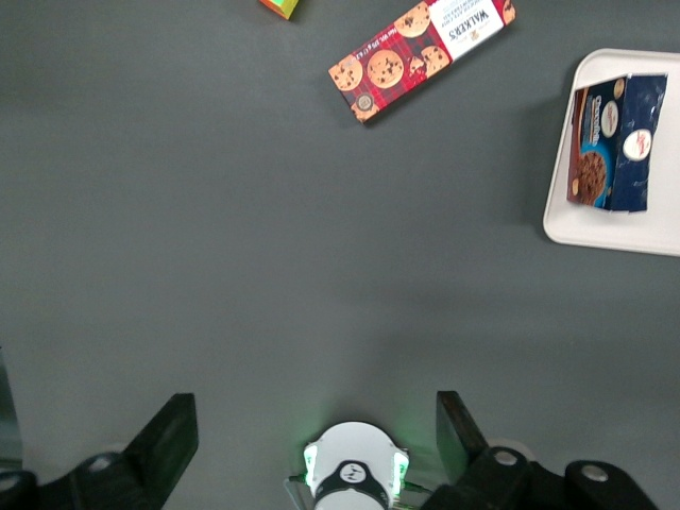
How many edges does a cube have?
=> Twelve edges
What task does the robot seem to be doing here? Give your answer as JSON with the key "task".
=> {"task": "sorting packaged snacks onto a tray"}
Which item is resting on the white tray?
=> A dark blue cookie package is on the white tray.
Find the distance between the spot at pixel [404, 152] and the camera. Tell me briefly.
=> Looks like 58.6 cm.
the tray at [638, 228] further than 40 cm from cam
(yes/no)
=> yes
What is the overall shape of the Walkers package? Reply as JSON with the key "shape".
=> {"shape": "rectangular"}
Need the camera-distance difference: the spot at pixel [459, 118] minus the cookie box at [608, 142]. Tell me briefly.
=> I'd say 9.4 cm.
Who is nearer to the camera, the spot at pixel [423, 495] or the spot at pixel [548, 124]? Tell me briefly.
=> The spot at pixel [548, 124] is closer to the camera.
